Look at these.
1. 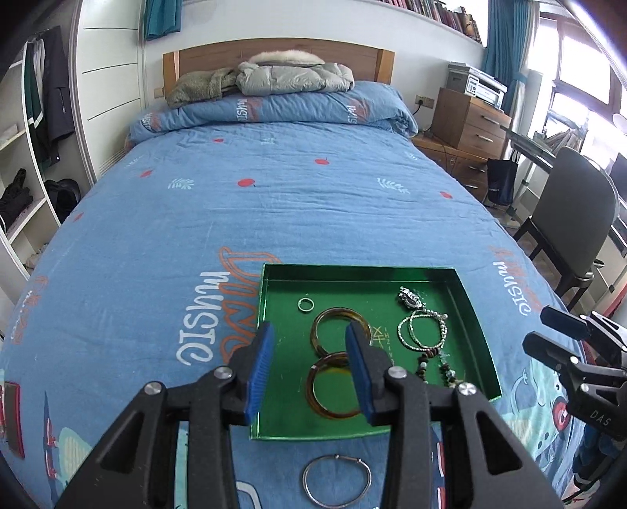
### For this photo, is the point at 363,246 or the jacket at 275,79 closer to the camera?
It looks like the point at 363,246 is nearer.

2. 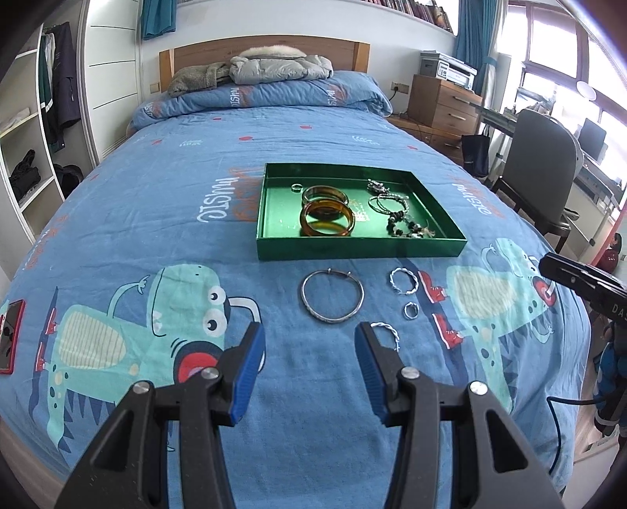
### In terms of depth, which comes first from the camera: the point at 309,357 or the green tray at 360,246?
The closer one is the point at 309,357.

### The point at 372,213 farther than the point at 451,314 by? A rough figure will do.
122 millimetres behind.

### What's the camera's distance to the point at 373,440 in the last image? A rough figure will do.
It's 167 millimetres away.

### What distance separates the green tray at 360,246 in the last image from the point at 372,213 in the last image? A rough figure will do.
Close to 112 millimetres.

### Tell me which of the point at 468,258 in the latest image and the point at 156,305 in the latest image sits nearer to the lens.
The point at 156,305 in the latest image, by the look of it.

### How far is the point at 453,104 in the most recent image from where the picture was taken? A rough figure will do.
Looks like 1313 millimetres.

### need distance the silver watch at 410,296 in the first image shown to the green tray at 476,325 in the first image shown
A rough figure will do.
Close to 113 millimetres.

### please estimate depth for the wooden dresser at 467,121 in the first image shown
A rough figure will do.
It's about 1172 millimetres away.

